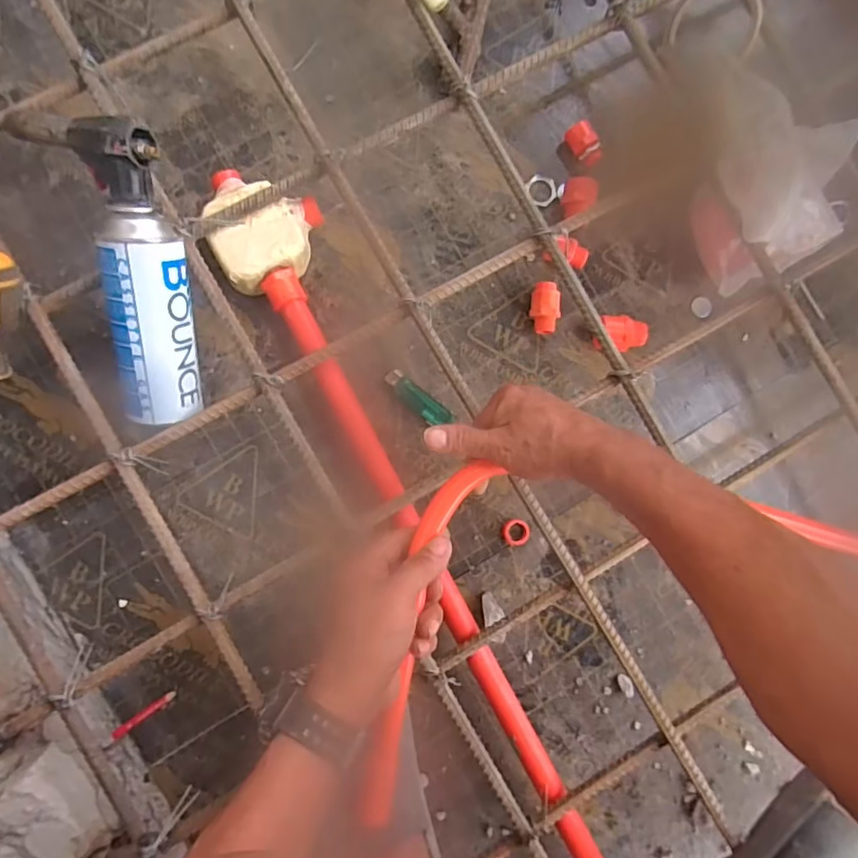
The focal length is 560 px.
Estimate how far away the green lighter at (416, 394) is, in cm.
56.2
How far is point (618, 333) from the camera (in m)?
0.554
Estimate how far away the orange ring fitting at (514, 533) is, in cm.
56.5
